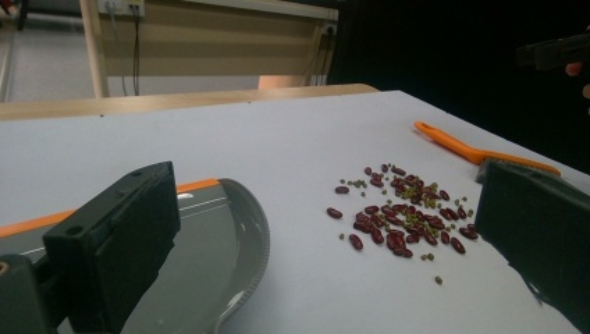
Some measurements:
Operator: How far away from the viewer does the point at [73, 42] sit?
Robot: 2733 mm
Operator: Using depth, how far is the point at [373, 274] from the point at [206, 262]?
Robot: 123 mm
Operator: Range to the point at [206, 262]?
Robot: 207 mm
Operator: the depth at the point at [380, 274]?
Robot: 229 mm
